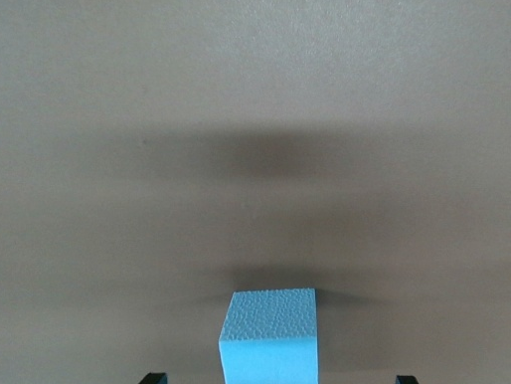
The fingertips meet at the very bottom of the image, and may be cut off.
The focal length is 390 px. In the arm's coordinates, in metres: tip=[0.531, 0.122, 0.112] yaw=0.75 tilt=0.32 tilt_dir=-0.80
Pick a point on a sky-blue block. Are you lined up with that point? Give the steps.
Sky-blue block: at (267, 344)
Going straight down, the gripper lands at: (291, 258)
Error right in the picture ~ -0.013 m
Error up in the picture ~ -0.027 m
Picture right, in the arm's axes = (cos(yaw), sin(yaw)) = (cos(0.75), sin(0.75)) = (0.732, 0.682)
Picture up, in the arm's axes = (-sin(yaw), cos(yaw)) = (-0.682, 0.732)
Move = error right * picture right + error up * picture up = -0.013 * (0.732, 0.682) + (-0.027) * (-0.682, 0.732) = (0.009, -0.029) m
New position = tip + move = (0.531, 0.122) + (0.009, -0.029) = (0.540, 0.093) m
Distance to move = sqrt(0.009**2 + (-0.029)**2) = 0.030 m
Lined up (within 0.02 m)? 0.030 >= 0.02, so no
